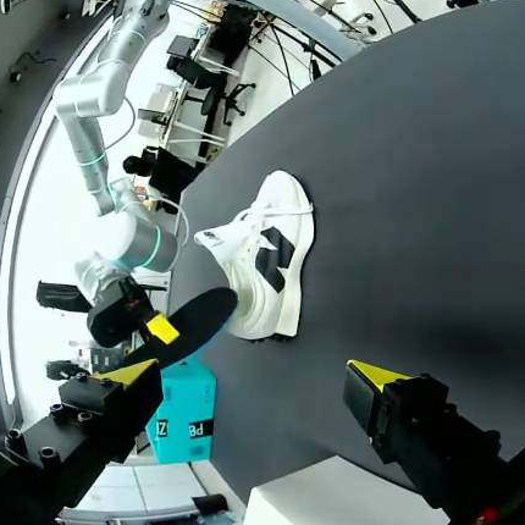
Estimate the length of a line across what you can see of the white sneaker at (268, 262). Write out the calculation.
Physical span ~ 21.4 cm
Edges: (248, 209), (295, 333)
Apparent span = sqrt((295 - 248)**2 + (333 - 209)**2) = 133 px
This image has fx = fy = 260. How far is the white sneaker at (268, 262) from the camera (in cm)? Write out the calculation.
Distance from the camera = focal length * physical span / apparent span = 260 * 21.4 / 133 = 41.8 cm
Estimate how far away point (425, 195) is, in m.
0.244
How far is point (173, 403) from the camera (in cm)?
55.9
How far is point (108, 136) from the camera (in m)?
2.882
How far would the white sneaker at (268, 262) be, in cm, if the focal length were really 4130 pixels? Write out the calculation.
Distance from the camera = focal length * physical span / apparent span = 4130 * 21.4 / 133 = 664.5 cm
